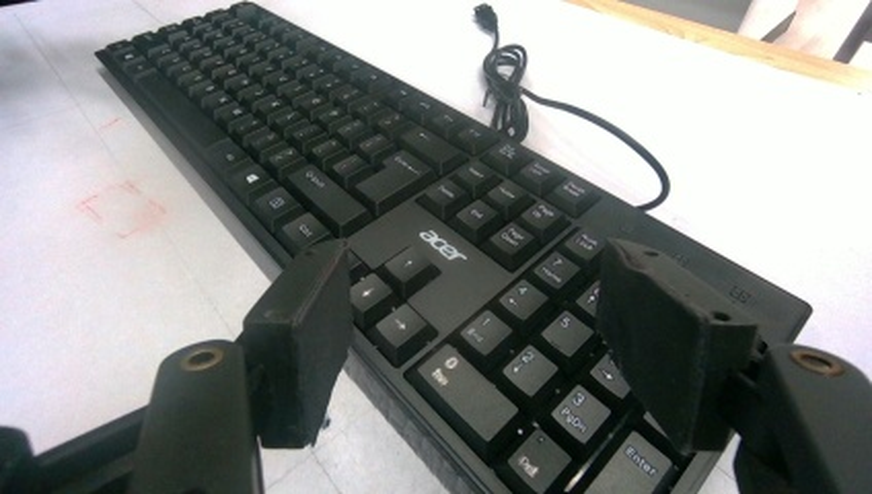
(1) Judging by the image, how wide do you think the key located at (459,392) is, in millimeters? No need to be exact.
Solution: 17
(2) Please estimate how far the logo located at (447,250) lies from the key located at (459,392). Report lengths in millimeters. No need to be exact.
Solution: 61
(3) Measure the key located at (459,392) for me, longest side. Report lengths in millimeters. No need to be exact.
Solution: 34
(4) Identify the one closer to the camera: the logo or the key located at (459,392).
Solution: key
